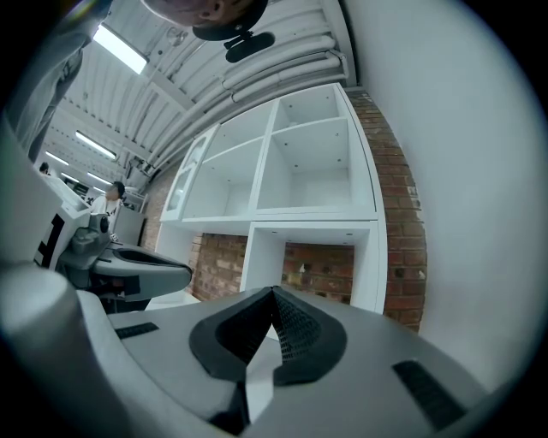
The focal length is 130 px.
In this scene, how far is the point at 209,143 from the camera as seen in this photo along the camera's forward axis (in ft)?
1.926

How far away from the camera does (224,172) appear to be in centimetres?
63.2

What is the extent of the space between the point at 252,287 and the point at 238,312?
256mm

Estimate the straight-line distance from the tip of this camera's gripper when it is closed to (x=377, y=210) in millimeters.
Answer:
233

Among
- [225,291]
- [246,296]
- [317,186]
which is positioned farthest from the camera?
[225,291]

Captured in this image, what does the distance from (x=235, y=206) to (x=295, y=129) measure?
18.66 inches

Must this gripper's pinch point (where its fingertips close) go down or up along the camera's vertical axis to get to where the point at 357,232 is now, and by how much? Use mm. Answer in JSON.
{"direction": "up", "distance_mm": 31}

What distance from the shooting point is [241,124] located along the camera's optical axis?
25.41 inches

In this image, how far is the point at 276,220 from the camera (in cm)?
28.7

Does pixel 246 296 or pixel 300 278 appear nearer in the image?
pixel 246 296

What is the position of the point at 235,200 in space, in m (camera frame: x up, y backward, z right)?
(0.115, -0.690, -0.212)

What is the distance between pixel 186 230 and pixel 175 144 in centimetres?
185.2

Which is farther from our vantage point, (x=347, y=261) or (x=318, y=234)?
(x=347, y=261)

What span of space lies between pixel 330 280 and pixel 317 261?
0.080m

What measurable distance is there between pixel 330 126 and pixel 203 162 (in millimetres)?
569

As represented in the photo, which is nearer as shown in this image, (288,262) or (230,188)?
(288,262)

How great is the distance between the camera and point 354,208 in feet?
0.740

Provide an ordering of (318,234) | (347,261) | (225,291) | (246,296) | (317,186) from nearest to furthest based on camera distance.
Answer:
(246,296) < (318,234) < (347,261) < (317,186) < (225,291)

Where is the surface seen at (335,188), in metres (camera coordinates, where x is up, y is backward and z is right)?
(0.119, -0.437, 0.220)

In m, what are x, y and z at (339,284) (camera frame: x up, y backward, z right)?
(-0.214, -0.388, 0.220)

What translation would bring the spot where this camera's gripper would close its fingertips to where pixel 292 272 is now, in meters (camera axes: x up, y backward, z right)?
(-0.142, -0.368, 0.075)

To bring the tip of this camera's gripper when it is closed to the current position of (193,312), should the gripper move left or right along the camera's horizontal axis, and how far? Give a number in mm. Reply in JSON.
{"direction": "left", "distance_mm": 36}

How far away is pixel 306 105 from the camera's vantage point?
18.44 inches

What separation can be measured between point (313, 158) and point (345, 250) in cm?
35.3

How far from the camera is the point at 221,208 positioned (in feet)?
2.247

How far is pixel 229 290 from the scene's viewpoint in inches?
25.97

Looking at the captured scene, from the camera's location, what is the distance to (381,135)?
1.277 feet
